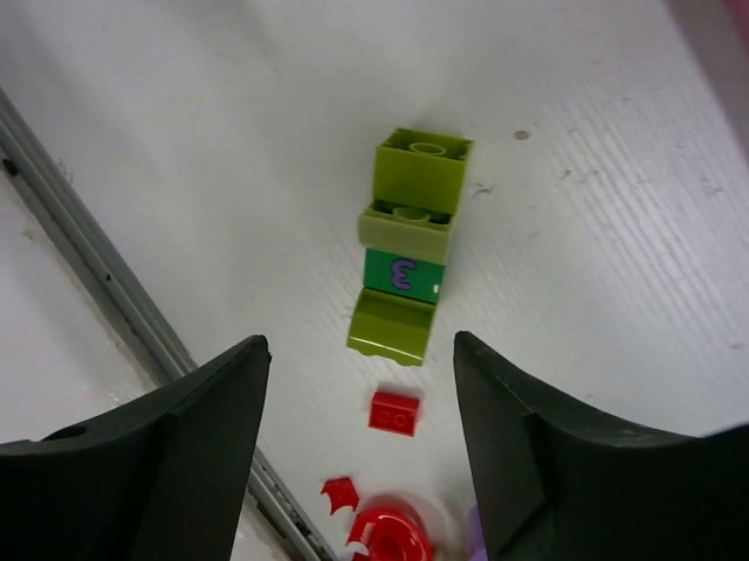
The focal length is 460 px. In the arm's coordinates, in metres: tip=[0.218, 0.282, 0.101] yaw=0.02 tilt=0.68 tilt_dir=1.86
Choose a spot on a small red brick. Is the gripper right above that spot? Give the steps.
Small red brick: pixel (394, 413)
Going straight down, the gripper lands at: (381, 314)
Gap right in the picture ≈ -0.002 m
Gap up in the picture ≈ -0.065 m
Picture right, in the arm's axes = (cos(yaw), sin(yaw)) = (cos(0.02), sin(0.02)) = (1.000, 0.020)
Picture up, in the arm's axes = (-sin(yaw), cos(yaw)) = (-0.020, 1.000)
Move = gap right * picture right + gap up * picture up = -0.002 * (1.000, 0.020) + (-0.065) * (-0.020, 1.000) = (-0.001, -0.065) m
Goal = tip + move = (0.218, 0.282) + (-0.001, -0.065) = (0.217, 0.217) m
Distance to move = sqrt((-0.001)^2 + (-0.065)^2) = 0.065 m
Lined up (within 0.02 m)? 0.065 >= 0.02, so no
